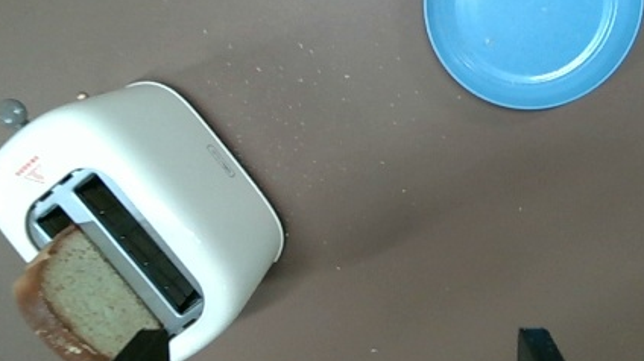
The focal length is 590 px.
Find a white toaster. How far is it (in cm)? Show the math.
Position in the image: (123, 164)
Edge pixels: (41, 117), (238, 313)
Apparent size = √((238 - 41)² + (313 - 117)²) = 278 px
Real size ≈ 21.4 cm
Distance from the camera = focal length · real size / apparent size = 590 · 21.4 / 278 = 45.4 cm
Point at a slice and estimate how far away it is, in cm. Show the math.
Position in the image: (72, 295)
Edge pixels: (42, 339), (117, 273)
Apparent size = √((117 - 42)² + (339 - 273)²) = 100 px
Real size ≈ 7.5 cm
Distance from the camera = focal length · real size / apparent size = 590 · 7.5 / 100 = 44.2 cm
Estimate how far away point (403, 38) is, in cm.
57.0
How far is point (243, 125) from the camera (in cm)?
59.5
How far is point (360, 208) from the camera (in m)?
0.603
